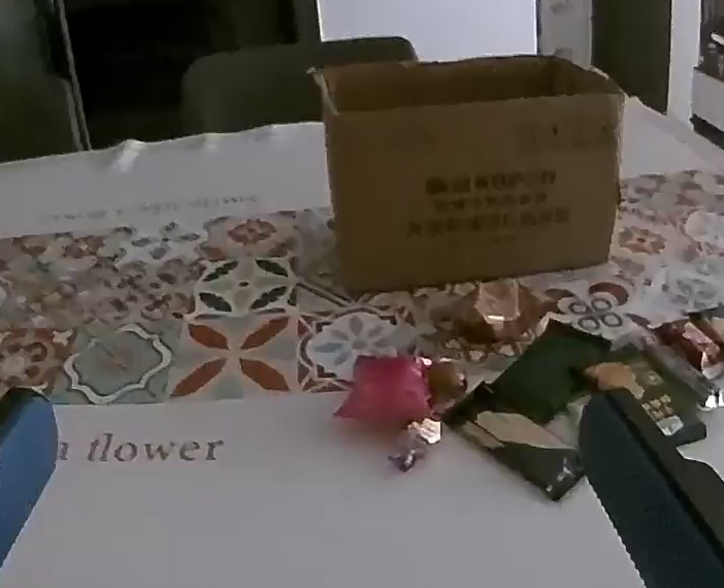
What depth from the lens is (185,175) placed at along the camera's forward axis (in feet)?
2.510

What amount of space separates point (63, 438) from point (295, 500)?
16.5 centimetres

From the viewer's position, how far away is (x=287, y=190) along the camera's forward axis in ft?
2.314

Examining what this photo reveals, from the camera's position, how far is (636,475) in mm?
91

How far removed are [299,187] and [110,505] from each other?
17.92 inches

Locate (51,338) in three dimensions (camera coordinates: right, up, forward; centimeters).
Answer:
(-25.4, -4.3, 47.9)

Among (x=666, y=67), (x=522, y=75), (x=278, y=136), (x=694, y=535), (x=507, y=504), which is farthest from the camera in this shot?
(x=666, y=67)

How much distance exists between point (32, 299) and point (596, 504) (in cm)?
49.5

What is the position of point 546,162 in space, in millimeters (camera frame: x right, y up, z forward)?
(140, 96, 458)

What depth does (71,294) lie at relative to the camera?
53.6cm

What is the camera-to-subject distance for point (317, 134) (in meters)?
0.857

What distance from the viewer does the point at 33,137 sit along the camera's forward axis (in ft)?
2.944

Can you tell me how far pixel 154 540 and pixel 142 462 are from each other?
0.063m

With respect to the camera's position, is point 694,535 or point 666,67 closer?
point 694,535

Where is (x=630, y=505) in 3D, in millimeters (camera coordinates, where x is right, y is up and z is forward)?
(43, -35, 92)

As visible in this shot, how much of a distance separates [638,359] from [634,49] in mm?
3234

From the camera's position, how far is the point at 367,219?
47.1 cm

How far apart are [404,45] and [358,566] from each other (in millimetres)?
811

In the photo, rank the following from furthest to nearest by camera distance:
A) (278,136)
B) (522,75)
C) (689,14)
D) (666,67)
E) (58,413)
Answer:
(666,67)
(689,14)
(278,136)
(522,75)
(58,413)

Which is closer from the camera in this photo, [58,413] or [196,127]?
[58,413]

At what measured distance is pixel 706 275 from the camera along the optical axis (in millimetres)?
490

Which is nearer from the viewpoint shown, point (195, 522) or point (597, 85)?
point (195, 522)

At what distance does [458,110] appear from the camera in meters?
0.429
